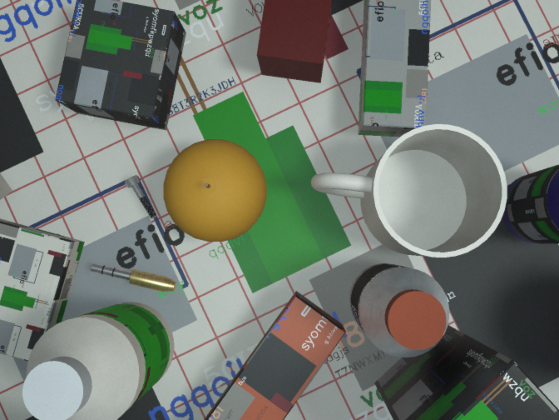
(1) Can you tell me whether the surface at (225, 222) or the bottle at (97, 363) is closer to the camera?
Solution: The bottle at (97, 363).
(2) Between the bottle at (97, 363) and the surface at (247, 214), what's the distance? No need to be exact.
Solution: Looks like 128 mm.
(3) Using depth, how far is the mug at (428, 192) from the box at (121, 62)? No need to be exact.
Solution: 228 mm
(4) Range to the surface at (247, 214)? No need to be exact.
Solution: Roughly 403 mm.
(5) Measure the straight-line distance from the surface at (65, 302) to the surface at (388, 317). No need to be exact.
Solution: Approximately 245 mm.
